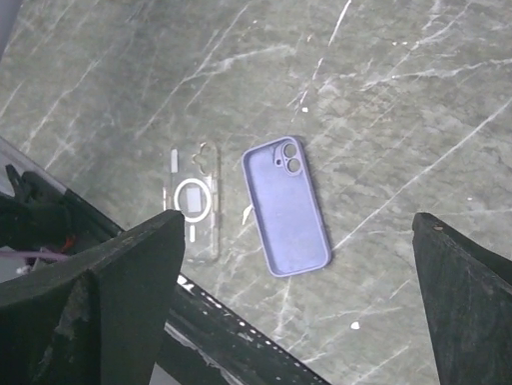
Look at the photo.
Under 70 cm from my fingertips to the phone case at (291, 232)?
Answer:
yep
